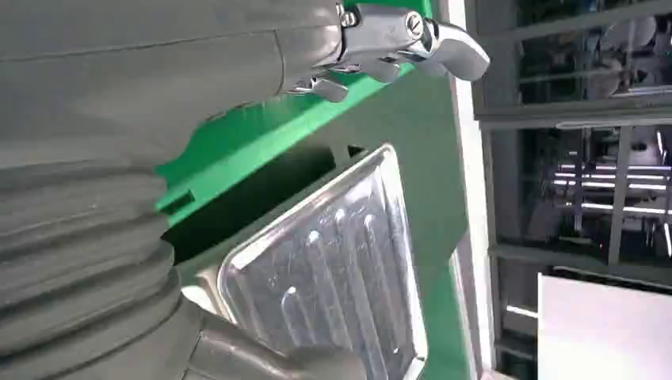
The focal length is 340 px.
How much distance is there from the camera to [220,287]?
0.714 feet

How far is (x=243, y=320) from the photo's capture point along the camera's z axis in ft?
0.77
